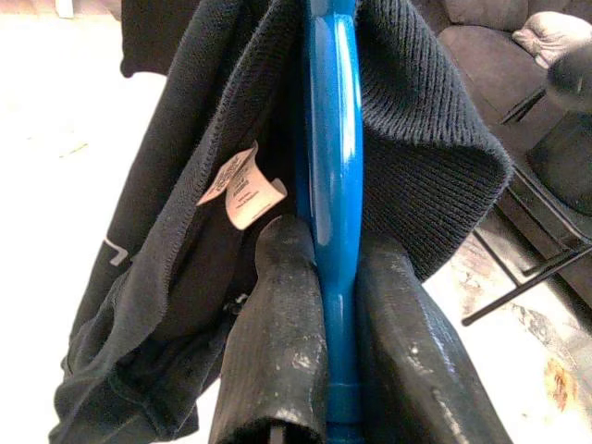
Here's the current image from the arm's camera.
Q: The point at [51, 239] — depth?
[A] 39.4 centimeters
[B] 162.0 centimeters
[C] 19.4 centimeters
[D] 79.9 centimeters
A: [D]
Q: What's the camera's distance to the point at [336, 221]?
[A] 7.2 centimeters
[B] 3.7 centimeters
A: [A]
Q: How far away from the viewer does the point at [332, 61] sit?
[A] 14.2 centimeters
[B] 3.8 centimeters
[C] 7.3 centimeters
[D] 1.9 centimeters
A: [C]
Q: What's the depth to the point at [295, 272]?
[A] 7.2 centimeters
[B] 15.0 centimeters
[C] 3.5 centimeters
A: [A]
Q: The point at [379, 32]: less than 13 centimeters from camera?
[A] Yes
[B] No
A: [A]
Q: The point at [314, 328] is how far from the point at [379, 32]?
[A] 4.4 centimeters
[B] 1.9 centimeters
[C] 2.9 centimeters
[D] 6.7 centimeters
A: [D]
